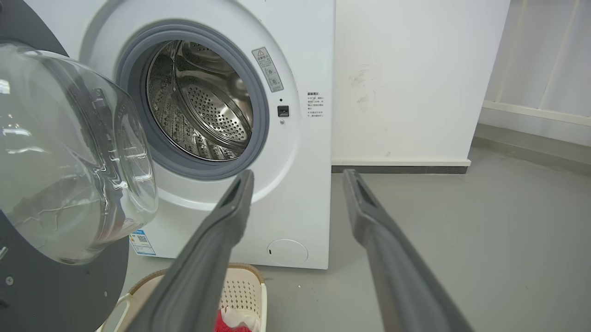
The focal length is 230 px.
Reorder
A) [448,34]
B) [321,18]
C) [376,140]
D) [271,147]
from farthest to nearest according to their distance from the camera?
[376,140] → [448,34] → [271,147] → [321,18]

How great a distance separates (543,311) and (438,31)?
913mm

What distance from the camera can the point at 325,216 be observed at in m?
0.553

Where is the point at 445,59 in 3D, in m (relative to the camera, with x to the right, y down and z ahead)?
(0.591, -0.407, 0.868)

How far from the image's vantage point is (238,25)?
397 mm

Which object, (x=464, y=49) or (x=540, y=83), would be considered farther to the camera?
(x=540, y=83)

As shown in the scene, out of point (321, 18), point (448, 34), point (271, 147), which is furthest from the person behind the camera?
point (448, 34)

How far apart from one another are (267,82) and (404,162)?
2.863ft

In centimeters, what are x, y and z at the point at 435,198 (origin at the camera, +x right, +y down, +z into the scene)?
(59.0, 13.7, 93.9)

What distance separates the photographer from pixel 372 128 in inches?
40.53

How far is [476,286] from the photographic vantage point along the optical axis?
0.602 meters

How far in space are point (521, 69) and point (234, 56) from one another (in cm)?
154.2

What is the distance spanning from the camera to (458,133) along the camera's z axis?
0.996 meters

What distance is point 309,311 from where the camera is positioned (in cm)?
58.0

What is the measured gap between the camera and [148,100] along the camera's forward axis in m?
0.563

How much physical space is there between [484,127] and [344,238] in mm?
1271

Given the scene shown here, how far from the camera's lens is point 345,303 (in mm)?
591

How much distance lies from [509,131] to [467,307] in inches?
51.12

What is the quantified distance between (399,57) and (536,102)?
959mm

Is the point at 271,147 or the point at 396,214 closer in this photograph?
the point at 271,147

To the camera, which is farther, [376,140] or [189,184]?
[376,140]

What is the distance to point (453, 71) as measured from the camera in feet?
2.901

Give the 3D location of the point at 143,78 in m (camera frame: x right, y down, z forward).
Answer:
(-0.344, -0.200, 0.523)
